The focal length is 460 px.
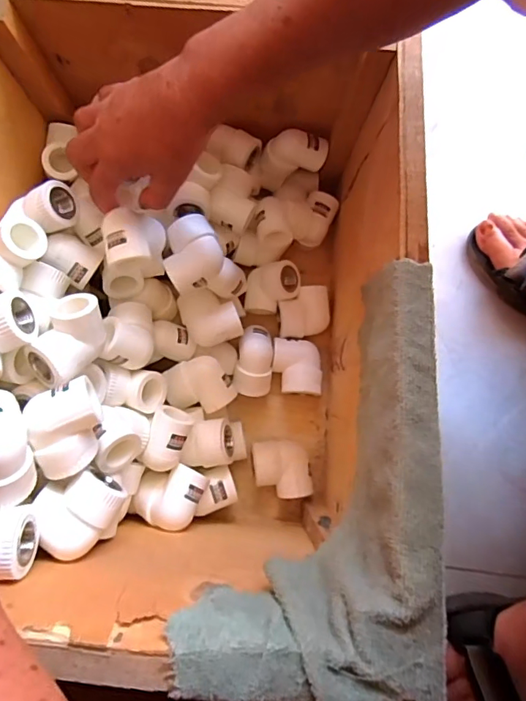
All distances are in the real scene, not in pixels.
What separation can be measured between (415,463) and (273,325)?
0.898 feet

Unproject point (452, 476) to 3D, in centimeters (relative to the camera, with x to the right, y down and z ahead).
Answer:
(20.0, 12.3, 54.0)

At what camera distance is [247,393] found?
1.602 feet

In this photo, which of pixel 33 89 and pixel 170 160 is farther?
pixel 33 89

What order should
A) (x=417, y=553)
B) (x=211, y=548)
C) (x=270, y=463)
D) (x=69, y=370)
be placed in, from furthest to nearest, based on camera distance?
(x=270, y=463), (x=211, y=548), (x=69, y=370), (x=417, y=553)

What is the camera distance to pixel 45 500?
13.72 inches

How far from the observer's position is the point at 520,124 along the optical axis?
549mm

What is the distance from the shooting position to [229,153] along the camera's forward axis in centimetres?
42.5

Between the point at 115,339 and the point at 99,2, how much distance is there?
0.859 ft

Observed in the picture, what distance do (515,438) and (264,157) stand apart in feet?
1.334

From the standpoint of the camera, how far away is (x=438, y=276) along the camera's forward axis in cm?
54.8

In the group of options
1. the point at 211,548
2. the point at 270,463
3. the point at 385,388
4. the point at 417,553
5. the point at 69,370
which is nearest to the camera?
the point at 417,553

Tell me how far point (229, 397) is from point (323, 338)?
129 millimetres

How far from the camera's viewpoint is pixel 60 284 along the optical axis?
14.79 inches

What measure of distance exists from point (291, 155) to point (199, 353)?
221 millimetres

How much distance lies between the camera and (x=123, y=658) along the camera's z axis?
0.883ft

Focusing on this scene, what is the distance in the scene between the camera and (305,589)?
1.024ft

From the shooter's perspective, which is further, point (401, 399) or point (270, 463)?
point (270, 463)

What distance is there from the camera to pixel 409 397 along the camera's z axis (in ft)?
0.920

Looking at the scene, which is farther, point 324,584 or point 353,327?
point 353,327

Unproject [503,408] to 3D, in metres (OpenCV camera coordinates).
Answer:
(0.262, 0.053, 0.543)

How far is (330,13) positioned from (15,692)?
0.345 m

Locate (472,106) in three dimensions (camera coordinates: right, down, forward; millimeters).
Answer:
(259, -307, 533)
